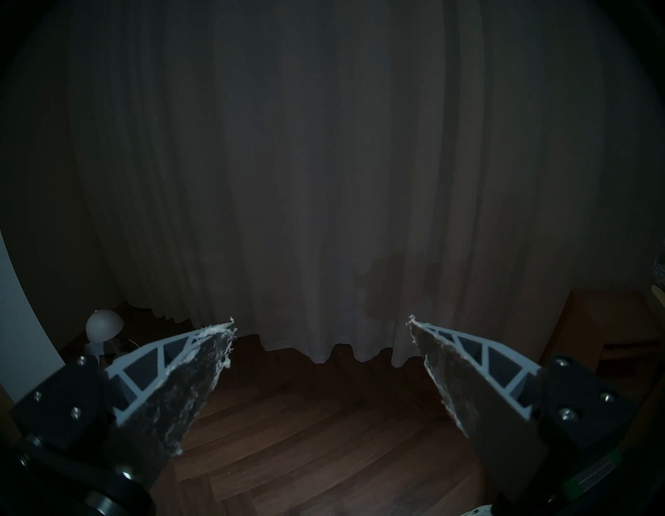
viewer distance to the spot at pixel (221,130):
0.793 metres
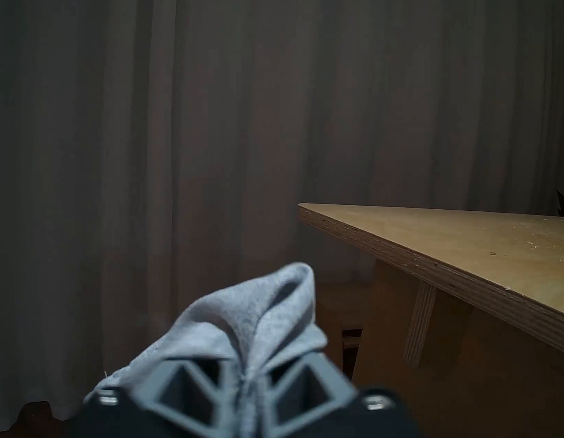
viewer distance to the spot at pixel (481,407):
0.253 metres
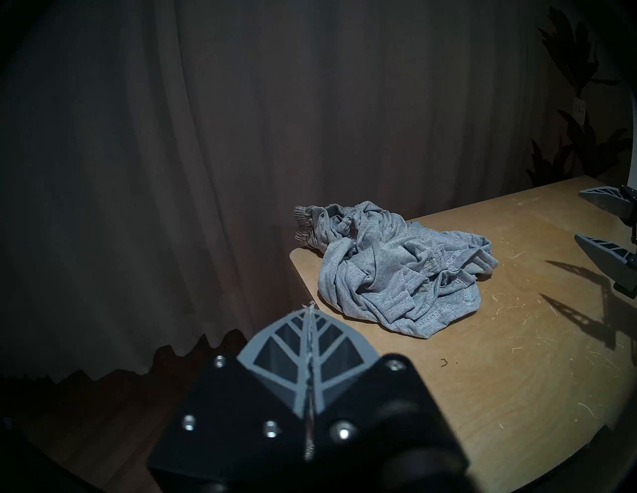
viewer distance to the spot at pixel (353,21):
0.679 metres
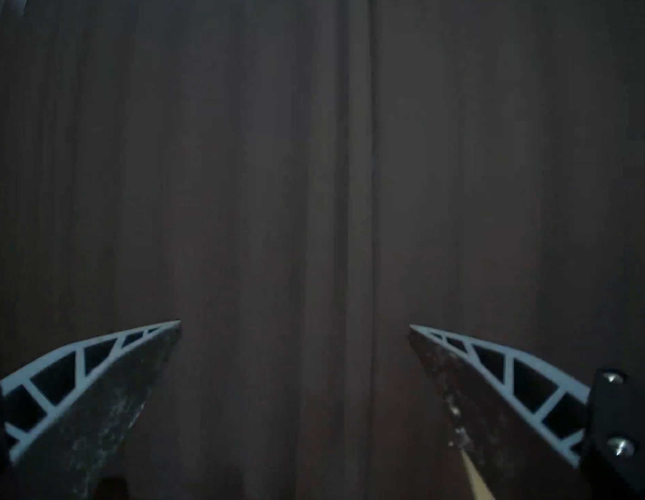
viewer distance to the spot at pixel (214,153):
0.925 metres
